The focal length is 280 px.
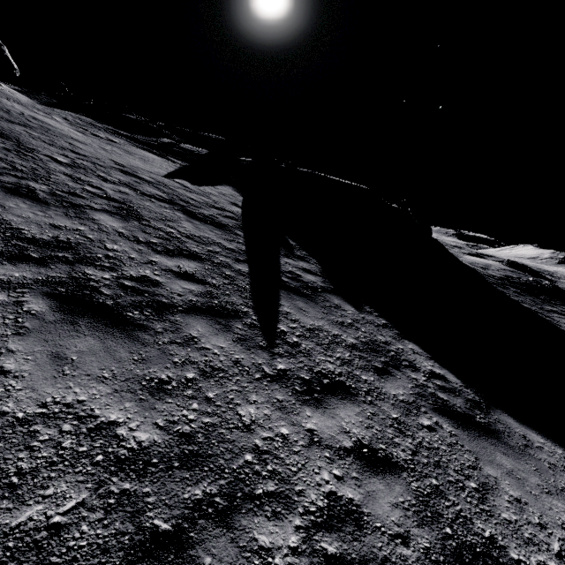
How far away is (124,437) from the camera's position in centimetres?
244

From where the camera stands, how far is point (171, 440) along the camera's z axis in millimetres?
2570

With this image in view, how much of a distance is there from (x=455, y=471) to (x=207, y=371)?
337 centimetres

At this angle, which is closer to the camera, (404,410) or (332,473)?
(332,473)

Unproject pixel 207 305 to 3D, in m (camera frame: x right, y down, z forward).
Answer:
(-1.26, 0.40, 4.78)

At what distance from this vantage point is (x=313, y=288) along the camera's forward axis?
7.50 m

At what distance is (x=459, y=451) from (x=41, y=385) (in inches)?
199

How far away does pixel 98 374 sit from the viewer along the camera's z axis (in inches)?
113

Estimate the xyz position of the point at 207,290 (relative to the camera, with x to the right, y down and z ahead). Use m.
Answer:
(-1.38, 0.16, 5.23)

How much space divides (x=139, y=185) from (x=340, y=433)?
10.2 metres

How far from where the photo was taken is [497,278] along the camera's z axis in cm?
3356

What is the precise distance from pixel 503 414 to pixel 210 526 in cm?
576

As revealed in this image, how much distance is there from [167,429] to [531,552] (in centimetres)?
396

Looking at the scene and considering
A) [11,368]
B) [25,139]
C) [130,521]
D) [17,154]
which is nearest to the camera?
[130,521]

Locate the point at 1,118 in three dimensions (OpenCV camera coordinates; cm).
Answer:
(-1097, -639, 1102)

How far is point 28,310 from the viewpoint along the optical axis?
128 inches

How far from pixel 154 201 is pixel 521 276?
149 feet

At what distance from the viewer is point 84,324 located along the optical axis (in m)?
3.39

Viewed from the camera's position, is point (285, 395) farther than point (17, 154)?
No

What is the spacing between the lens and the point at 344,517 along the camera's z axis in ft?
8.34

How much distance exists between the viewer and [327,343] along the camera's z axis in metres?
5.20

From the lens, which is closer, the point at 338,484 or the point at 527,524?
the point at 338,484

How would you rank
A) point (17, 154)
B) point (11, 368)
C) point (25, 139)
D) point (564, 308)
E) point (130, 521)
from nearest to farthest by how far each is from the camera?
1. point (130, 521)
2. point (11, 368)
3. point (17, 154)
4. point (25, 139)
5. point (564, 308)
